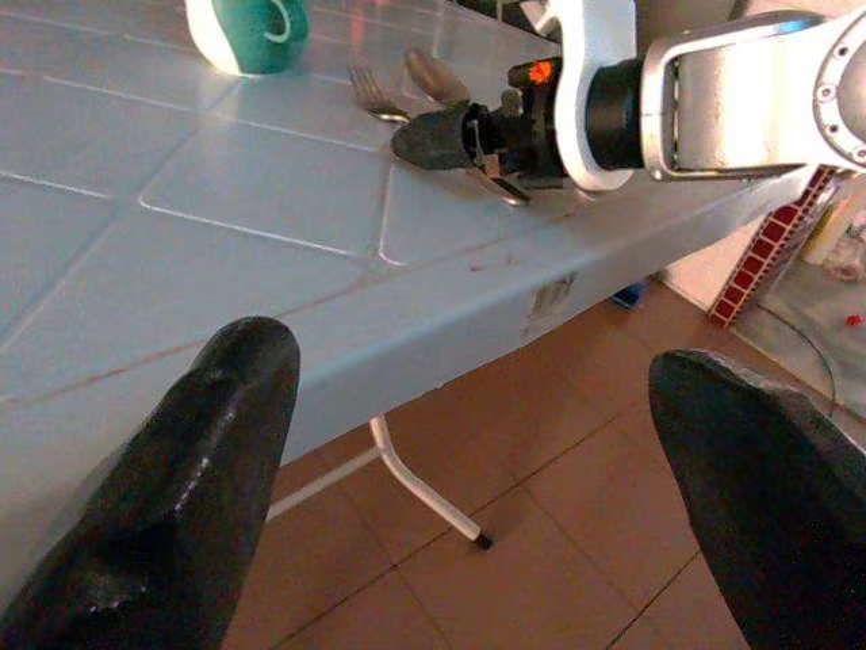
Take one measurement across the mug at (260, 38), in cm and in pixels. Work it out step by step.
Real span ≈ 7.5 cm
Edge pixels: (192, 38), (306, 38)
Apparent span = 306 − 192 = 114 px
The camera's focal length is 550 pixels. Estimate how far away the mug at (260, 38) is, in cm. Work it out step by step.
Depth = focal length × real span ÷ apparent span = 550 × 7.5 ÷ 114 = 36.2 cm
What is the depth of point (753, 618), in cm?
7.1
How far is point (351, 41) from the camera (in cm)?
47.0
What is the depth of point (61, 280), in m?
0.184
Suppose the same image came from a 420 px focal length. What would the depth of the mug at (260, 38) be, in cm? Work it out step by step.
Depth = focal length × real span ÷ apparent span = 420 × 7.5 ÷ 114 = 27.6 cm
